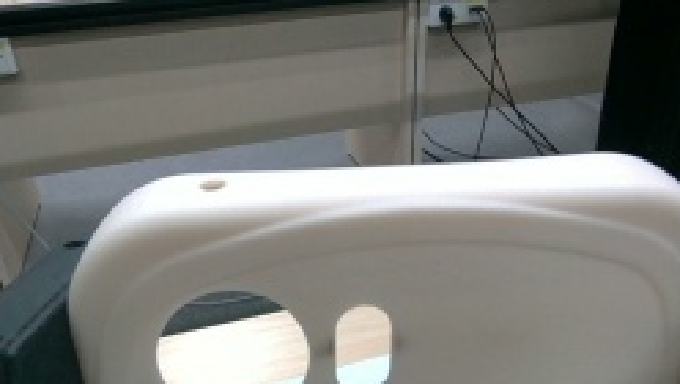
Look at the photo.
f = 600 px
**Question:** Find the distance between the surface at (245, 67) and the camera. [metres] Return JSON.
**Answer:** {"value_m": 1.57}

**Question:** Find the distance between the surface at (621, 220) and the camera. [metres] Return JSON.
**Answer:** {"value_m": 0.07}

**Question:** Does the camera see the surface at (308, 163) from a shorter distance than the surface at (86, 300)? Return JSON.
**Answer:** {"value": false}

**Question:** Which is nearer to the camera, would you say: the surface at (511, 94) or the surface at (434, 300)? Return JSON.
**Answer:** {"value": "surface at (434, 300)"}

